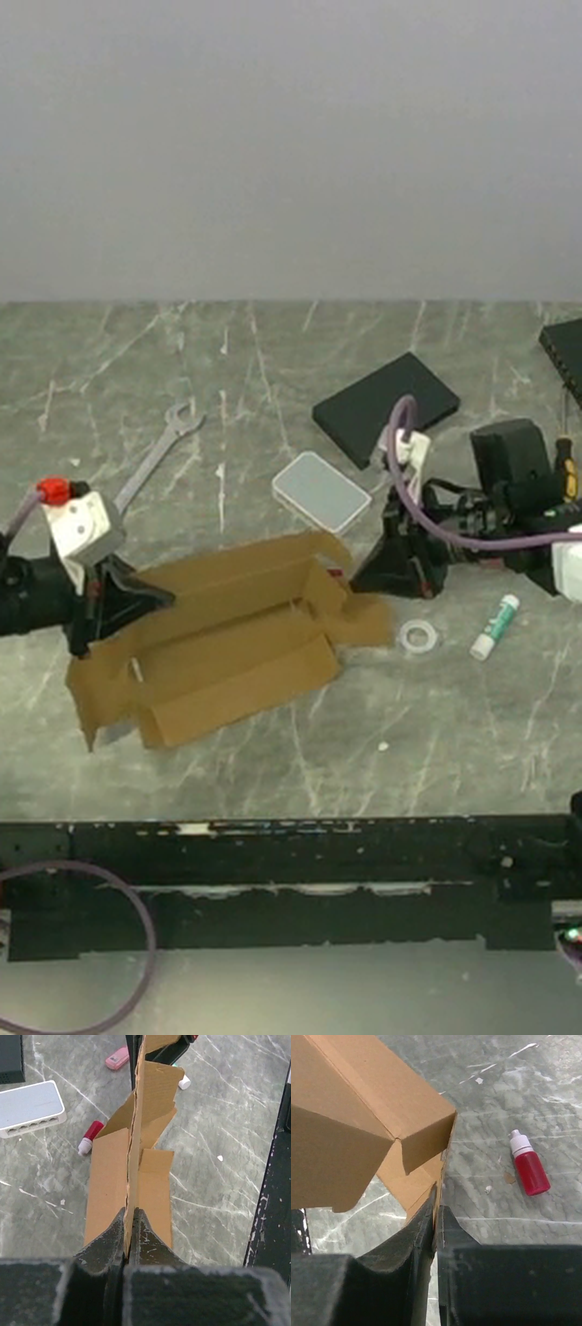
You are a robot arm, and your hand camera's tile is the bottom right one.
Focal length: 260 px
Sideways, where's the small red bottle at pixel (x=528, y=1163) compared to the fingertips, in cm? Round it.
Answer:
Right by 7 cm
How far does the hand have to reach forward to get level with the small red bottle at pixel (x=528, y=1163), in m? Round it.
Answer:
0.07 m
